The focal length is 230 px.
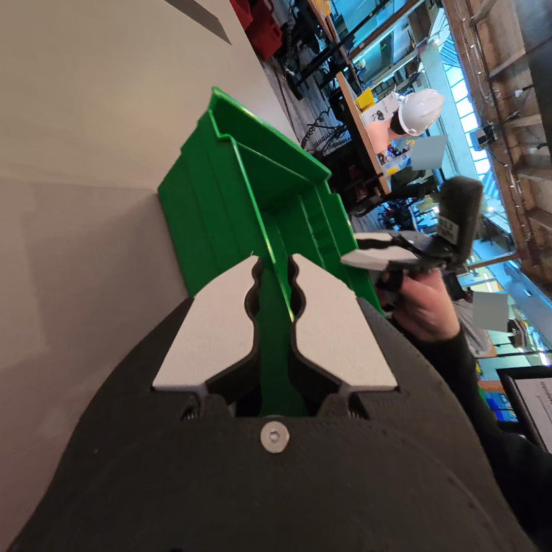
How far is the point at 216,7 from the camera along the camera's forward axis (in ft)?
1.46

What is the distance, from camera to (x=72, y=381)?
130mm

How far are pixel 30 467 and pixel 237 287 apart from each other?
13.1 centimetres

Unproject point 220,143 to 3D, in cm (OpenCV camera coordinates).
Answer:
(-3.7, -8.7, 15.3)

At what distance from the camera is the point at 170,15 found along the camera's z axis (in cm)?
31.7

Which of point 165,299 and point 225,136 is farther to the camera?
point 165,299

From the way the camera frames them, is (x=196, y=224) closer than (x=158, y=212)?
Yes

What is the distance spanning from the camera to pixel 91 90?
0.19 metres

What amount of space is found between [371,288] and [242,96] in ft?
1.32

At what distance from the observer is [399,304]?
318 millimetres

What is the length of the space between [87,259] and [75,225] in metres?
0.02

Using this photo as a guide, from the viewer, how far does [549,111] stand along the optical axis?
269.1cm

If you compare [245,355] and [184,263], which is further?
[184,263]

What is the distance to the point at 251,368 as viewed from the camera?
0.231 feet

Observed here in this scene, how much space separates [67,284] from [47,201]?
2.17 inches

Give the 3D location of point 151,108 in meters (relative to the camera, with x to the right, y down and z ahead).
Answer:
(-0.128, -0.172, 0.238)

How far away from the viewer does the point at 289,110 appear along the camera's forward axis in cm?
292.6
